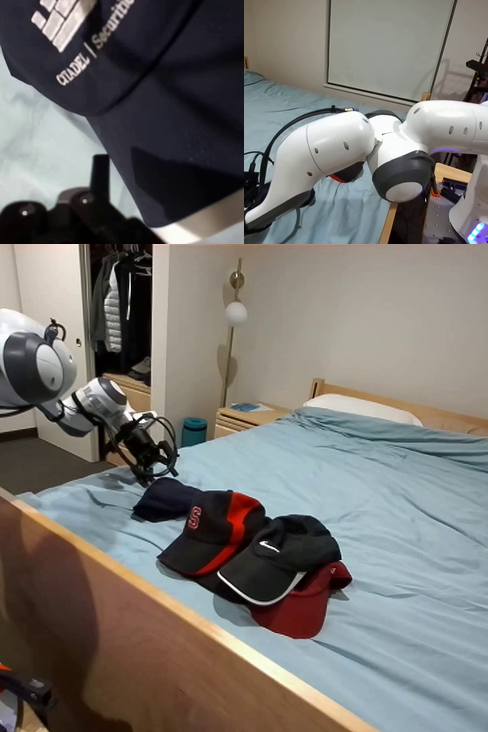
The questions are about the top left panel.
Which one is more distant from the lens: the blue cap at (x=198, y=93) or the spot at (x=90, y=99)?
Answer:
The spot at (x=90, y=99).
How far does the spot at (x=193, y=43) lie from the point of view of this shot? No need to be exact.
Answer:
Approximately 15cm.
What's the camera's distance to the spot at (x=34, y=141)? No need to be exact.
Answer:
Its depth is about 32cm.
Could you estimate how far the spot at (x=235, y=131) is from the camera? No need to be exact.
Answer:
I'd estimate 14cm.
